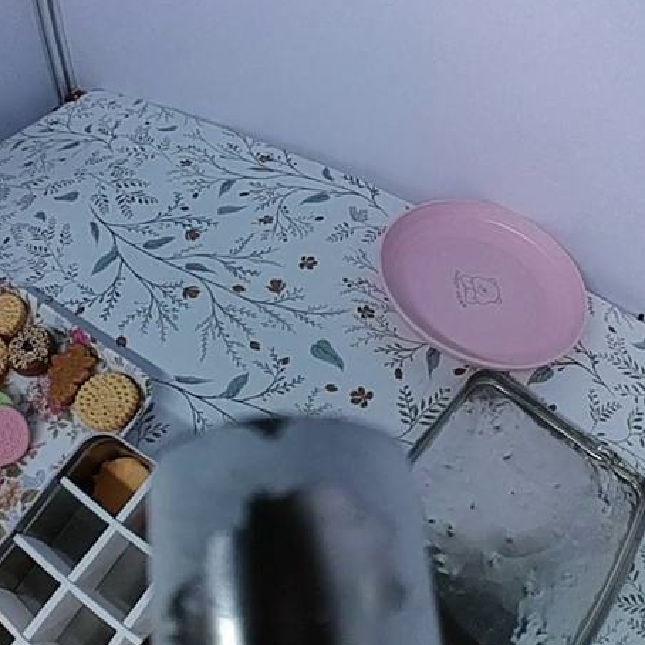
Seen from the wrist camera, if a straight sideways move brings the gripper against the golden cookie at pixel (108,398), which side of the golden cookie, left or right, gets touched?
right

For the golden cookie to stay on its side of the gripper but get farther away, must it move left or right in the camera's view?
left

